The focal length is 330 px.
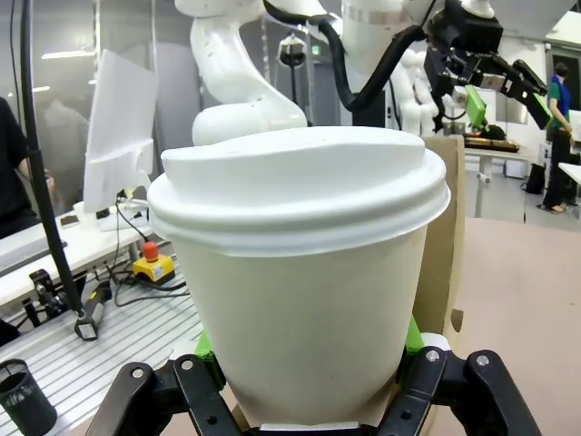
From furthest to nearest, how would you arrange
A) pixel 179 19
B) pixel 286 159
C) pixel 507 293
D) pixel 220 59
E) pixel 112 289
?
pixel 179 19
pixel 112 289
pixel 220 59
pixel 507 293
pixel 286 159

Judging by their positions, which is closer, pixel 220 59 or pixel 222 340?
pixel 222 340

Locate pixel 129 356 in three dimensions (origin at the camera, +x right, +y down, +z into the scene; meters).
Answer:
(-0.294, 0.238, 0.520)

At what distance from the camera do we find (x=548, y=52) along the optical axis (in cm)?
377.2

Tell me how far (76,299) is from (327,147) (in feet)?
1.871

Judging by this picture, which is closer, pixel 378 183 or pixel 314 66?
pixel 378 183

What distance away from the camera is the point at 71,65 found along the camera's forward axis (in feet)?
6.977

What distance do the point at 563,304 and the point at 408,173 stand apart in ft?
1.459

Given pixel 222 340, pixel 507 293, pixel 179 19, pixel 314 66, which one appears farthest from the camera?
pixel 314 66

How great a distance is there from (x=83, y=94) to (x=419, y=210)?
3.105 meters

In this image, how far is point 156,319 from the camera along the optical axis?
63.5cm

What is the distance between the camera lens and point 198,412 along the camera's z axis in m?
0.078

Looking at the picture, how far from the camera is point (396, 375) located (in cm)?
10.5

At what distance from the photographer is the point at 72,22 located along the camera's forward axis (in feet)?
6.529

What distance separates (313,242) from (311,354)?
3.3 centimetres

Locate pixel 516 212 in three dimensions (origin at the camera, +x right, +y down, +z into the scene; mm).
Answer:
(2507, -152, 3072)

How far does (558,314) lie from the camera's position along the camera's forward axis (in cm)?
31.0

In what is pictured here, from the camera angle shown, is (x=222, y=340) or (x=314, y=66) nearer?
(x=222, y=340)

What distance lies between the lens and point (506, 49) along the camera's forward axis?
13.811ft

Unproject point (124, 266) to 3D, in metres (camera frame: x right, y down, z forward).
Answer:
(-0.448, 0.110, 0.813)

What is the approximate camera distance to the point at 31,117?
36.3 cm

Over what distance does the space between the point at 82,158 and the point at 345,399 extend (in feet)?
9.916

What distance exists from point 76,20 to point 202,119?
274.6cm
